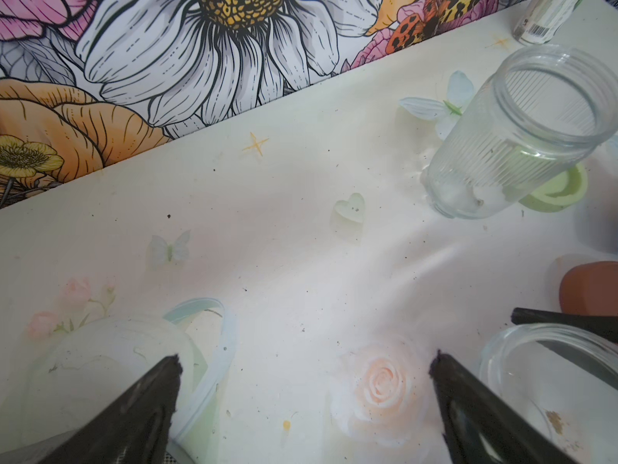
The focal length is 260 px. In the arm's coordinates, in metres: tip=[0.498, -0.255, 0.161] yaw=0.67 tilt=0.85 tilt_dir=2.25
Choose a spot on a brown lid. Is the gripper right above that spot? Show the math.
Brown lid: pixel (616, 293)
Going straight down, the gripper lands at: (312, 349)
Error right in the image ≈ 0.275 m
Error up in the image ≈ 0.044 m
Image right, in the arm's axes = (cos(yaw), sin(yaw)) = (cos(0.67), sin(0.67)) = (0.784, 0.621)
Image up, in the arm's axes = (-sin(yaw), cos(yaw)) = (-0.621, 0.784)
Move = error right × image right + error up × image up = 0.275 × (0.784, 0.621) + 0.044 × (-0.621, 0.784) = (0.188, 0.205) m
Target = tip + move = (0.498, -0.255) + (0.188, 0.205) = (0.686, -0.050) m
Distance to move = √(0.188² + 0.205²) = 0.278 m
Lined up (within 0.02 m)? 0.278 ≥ 0.02, so no
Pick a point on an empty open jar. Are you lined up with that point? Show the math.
Empty open jar: pixel (525, 133)
Going straight down, the gripper lands at: (312, 349)
Error right in the image ≈ 0.135 m
Error up in the image ≈ 0.121 m
Image right, in the arm's axes = (cos(yaw), sin(yaw)) = (cos(0.67), sin(0.67)) = (0.784, 0.621)
Image up, in the arm's axes = (-sin(yaw), cos(yaw)) = (-0.621, 0.784)
Move = error right × image right + error up × image up = 0.135 × (0.784, 0.621) + 0.121 × (-0.621, 0.784) = (0.031, 0.179) m
Target = tip + move = (0.498, -0.255) + (0.031, 0.179) = (0.529, -0.076) m
Distance to move = √(0.031² + 0.179²) = 0.182 m
Lined up (within 0.02 m)? 0.182 ≥ 0.02, so no
